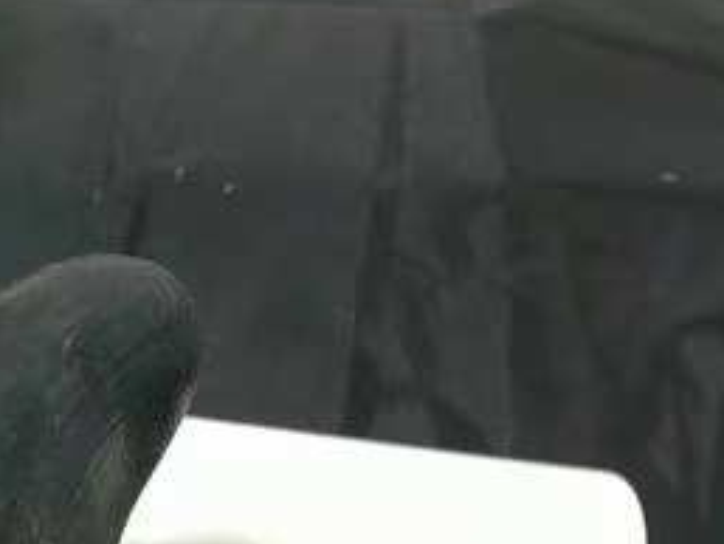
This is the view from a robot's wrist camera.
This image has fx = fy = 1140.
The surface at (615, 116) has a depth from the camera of 42 cm.
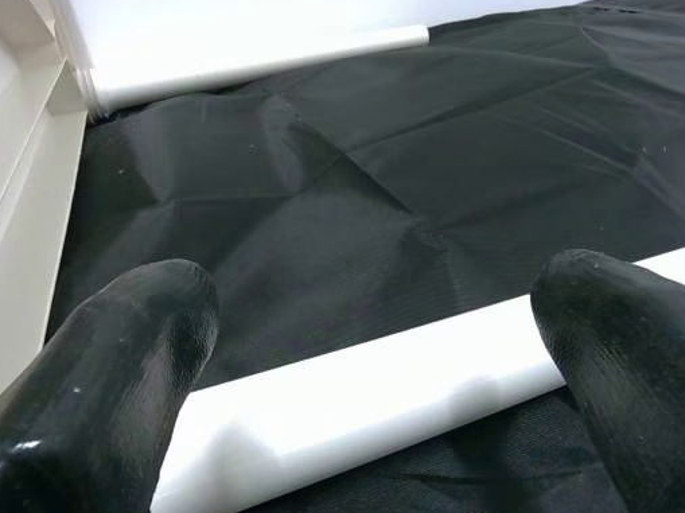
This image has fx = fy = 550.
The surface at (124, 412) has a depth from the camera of 6 cm.
